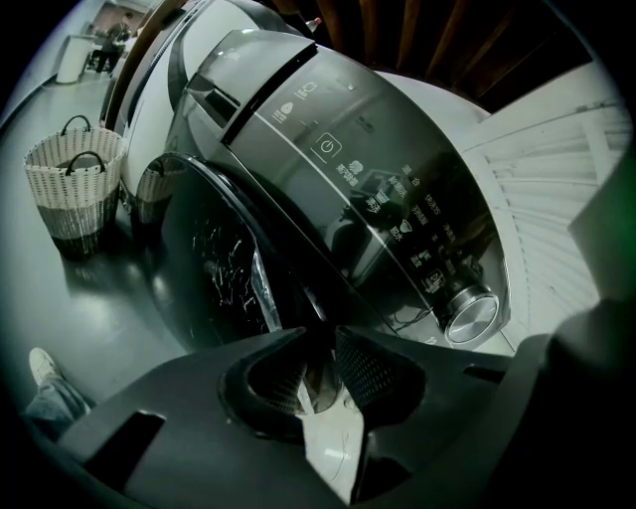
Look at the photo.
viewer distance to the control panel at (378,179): 9.5 cm.
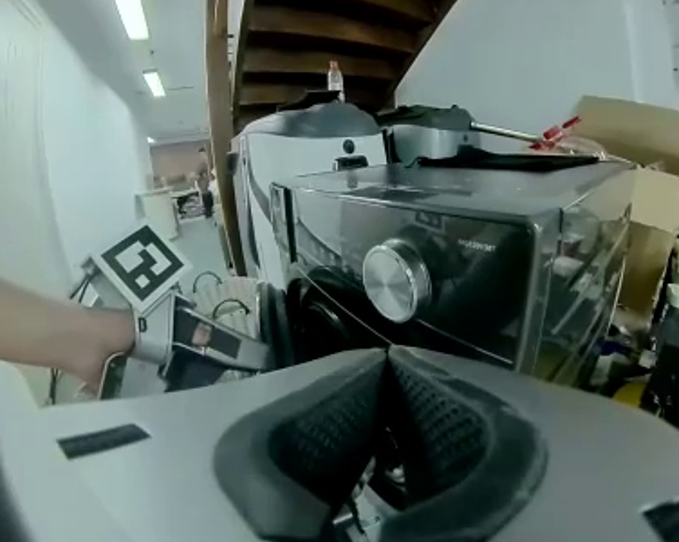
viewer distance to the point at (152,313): 20.9 cm.
